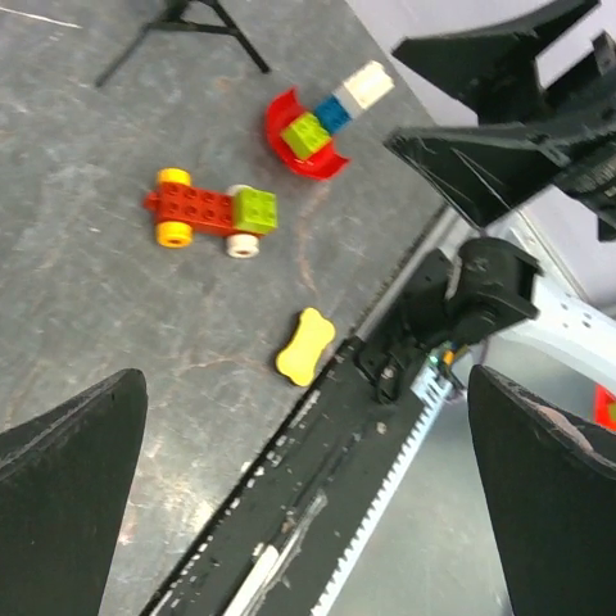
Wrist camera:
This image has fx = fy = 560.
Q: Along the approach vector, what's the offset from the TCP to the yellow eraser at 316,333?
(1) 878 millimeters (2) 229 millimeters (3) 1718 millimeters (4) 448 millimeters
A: 2
